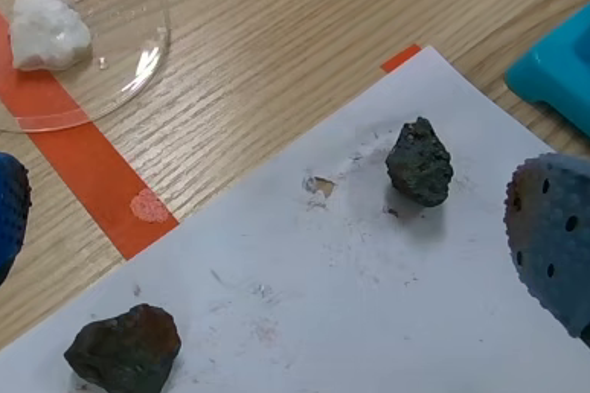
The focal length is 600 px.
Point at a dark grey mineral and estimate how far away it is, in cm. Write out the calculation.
Position in the image: (420, 169)
Edges: (400, 135), (441, 202)
Span in pixels = sqrt((441 - 400)^2 + (202 - 135)^2) = 79 px
True span: about 2.4 cm
Depth = focal length * true span / span in pixels = 600 * 2.4 / 79 = 18.2 cm
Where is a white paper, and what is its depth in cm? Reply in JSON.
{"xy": [372, 381], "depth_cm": 16.3}
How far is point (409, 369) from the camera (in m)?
0.164
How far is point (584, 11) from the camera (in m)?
0.220
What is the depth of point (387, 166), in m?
0.186
